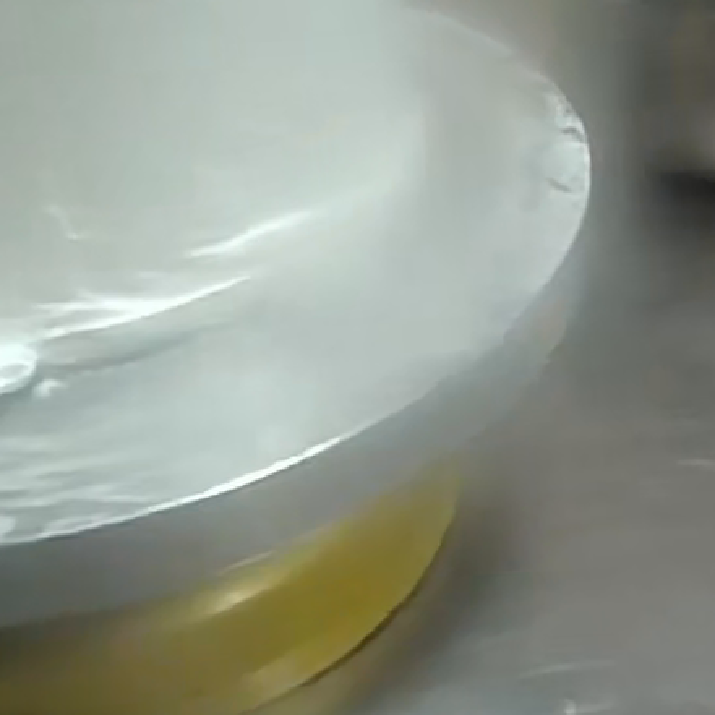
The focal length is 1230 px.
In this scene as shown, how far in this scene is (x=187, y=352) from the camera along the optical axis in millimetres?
280

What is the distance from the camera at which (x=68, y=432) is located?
0.857 ft

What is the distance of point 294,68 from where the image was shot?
268mm

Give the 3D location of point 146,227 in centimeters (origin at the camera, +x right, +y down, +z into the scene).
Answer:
(-4.4, -2.8, 26.6)

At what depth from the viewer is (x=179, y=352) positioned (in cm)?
28.0

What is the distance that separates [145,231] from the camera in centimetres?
26.6

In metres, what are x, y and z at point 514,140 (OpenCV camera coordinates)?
(0.044, -0.060, 0.339)

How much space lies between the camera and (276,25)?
26.1cm

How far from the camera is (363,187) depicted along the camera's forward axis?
0.951ft

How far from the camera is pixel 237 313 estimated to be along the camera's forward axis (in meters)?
0.291

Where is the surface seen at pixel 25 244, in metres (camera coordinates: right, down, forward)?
(-0.068, -0.023, 0.260)

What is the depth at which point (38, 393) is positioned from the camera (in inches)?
10.71
